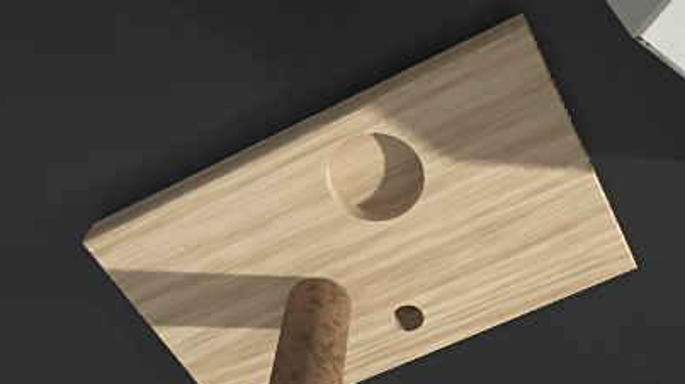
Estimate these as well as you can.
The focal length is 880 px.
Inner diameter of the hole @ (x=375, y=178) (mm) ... 23 mm
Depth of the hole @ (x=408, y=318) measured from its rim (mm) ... 9 mm
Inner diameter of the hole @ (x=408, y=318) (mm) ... 8 mm
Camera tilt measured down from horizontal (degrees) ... 63°
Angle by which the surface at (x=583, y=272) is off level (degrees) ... 0°
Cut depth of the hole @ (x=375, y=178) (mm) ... 6 mm
